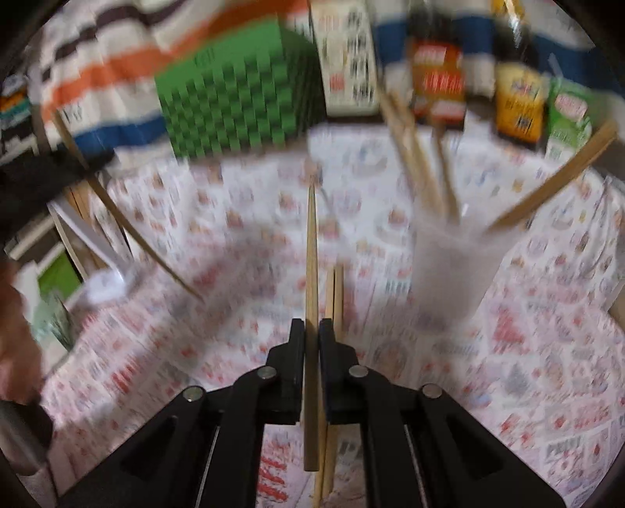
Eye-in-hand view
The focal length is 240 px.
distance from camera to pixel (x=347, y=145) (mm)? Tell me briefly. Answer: From the lens, pixel (x=347, y=145) is about 220 millimeters away.
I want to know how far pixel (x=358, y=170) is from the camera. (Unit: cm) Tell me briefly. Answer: Measured from the camera, pixel (x=358, y=170) is 23.4 centimeters away.
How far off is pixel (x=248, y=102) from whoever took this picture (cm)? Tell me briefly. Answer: From the lens, pixel (x=248, y=102) is about 19.1 centimeters away.
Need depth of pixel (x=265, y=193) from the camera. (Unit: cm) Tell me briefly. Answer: Relative to the camera, pixel (x=265, y=193) sits at a depth of 28.1 centimeters.
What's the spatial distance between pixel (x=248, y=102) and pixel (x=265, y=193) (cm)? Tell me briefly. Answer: The estimated distance from pixel (x=265, y=193) to pixel (x=248, y=102) is 11.5 centimeters.
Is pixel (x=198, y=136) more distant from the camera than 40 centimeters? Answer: no
